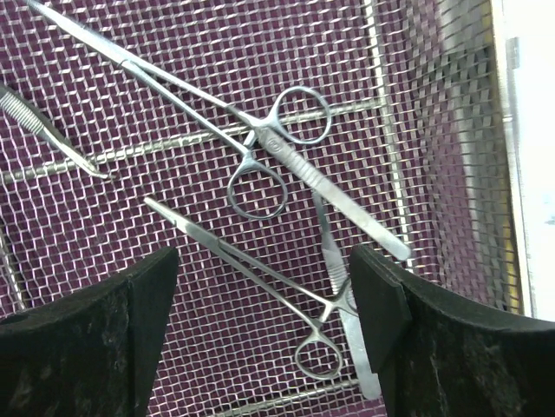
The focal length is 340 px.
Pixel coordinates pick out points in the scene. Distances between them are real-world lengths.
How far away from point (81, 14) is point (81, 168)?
7.3cm

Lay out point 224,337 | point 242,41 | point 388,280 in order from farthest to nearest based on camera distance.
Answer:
point 224,337
point 242,41
point 388,280

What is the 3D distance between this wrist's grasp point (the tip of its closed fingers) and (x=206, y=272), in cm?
4.9

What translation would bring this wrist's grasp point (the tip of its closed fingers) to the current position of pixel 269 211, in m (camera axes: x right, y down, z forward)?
(0.002, -0.017, 0.031)

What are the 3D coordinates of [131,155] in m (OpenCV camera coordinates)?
(-0.074, -0.027, 0.171)

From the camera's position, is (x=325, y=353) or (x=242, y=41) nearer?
(x=242, y=41)

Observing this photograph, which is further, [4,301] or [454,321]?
[4,301]

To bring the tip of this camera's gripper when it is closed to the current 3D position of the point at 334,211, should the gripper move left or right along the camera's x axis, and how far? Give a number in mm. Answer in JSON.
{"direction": "right", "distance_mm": 36}

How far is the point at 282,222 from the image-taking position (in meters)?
0.182

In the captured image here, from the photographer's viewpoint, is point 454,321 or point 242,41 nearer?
point 454,321

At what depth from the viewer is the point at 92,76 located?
0.164 metres

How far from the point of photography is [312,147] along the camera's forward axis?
0.177 m

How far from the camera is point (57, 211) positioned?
0.171m

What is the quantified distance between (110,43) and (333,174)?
0.126 m

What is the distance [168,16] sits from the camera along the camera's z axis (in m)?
0.164

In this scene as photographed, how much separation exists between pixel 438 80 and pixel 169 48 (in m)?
0.134

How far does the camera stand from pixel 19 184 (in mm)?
170

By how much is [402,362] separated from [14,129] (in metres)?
0.197

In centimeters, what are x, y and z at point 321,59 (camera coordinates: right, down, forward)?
(2.1, -7.6, 17.3)

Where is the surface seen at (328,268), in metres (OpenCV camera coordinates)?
(0.026, 0.031, 0.183)

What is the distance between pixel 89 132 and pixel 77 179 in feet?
0.080

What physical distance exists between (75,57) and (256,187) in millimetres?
107

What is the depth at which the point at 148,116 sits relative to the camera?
17.0cm

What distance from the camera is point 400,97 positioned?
17.8 cm

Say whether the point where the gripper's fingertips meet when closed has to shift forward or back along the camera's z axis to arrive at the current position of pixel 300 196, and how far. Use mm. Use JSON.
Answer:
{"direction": "forward", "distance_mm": 32}

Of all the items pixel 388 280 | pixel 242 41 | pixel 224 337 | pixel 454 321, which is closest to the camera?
pixel 454 321

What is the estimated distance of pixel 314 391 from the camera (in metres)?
0.196
